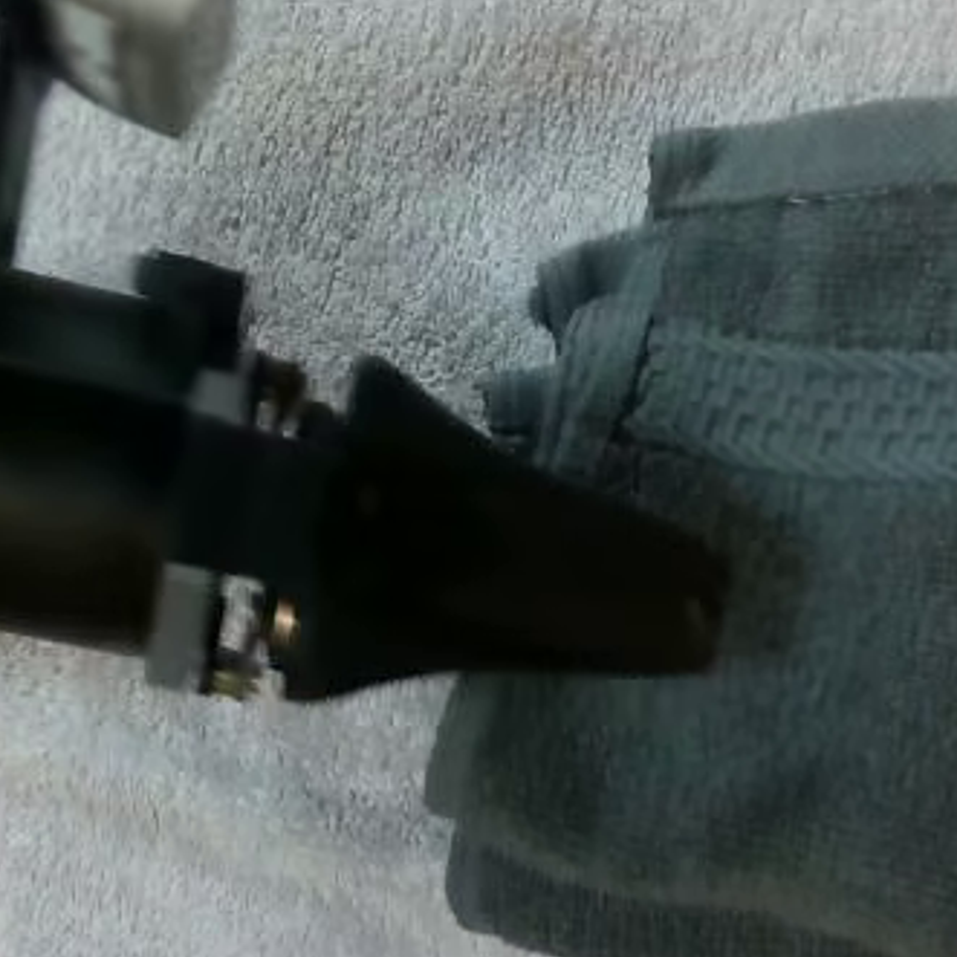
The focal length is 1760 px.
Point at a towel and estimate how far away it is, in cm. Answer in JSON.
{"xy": [949, 565], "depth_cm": 31.7}
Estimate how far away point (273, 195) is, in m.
0.432
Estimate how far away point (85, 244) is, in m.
0.459
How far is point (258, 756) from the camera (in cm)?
41.4
